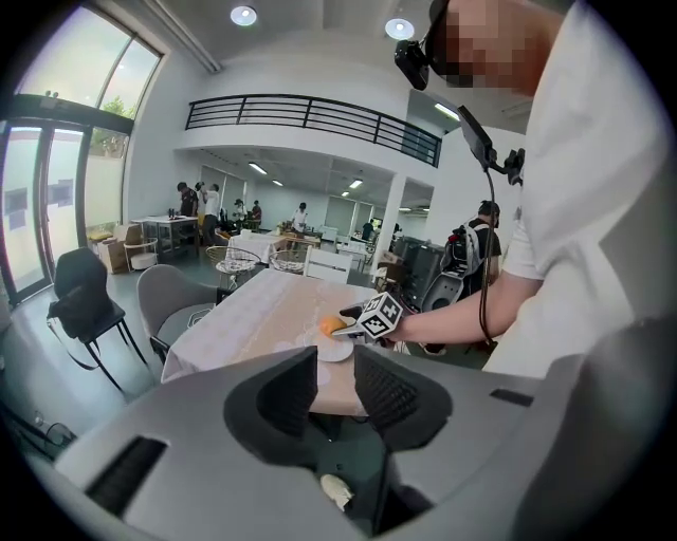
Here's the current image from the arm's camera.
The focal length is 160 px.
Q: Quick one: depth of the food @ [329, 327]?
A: 0.48 meters
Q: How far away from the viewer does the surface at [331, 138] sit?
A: 2.62 meters
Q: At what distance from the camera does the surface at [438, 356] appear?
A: 1.47 meters
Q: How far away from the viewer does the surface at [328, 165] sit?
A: 3.69 meters
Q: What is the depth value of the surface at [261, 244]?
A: 1.91 meters
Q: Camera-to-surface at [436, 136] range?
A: 2.75 meters
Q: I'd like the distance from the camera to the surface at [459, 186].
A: 2.36 meters
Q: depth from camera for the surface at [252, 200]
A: 5.15 meters
